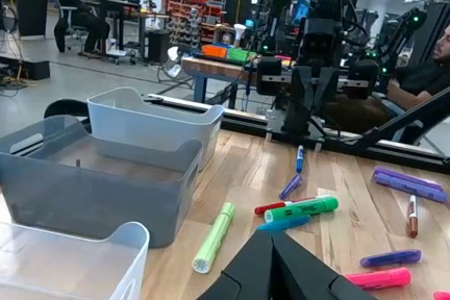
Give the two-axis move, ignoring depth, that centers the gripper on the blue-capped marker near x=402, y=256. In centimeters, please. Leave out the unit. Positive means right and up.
17, -15
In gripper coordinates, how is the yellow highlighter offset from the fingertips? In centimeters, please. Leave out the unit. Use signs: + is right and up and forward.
-5, -11, 19
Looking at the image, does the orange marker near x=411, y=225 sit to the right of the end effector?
yes
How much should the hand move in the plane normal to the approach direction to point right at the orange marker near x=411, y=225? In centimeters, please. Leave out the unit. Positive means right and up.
22, -15
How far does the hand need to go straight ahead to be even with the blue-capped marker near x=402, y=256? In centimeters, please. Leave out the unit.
25
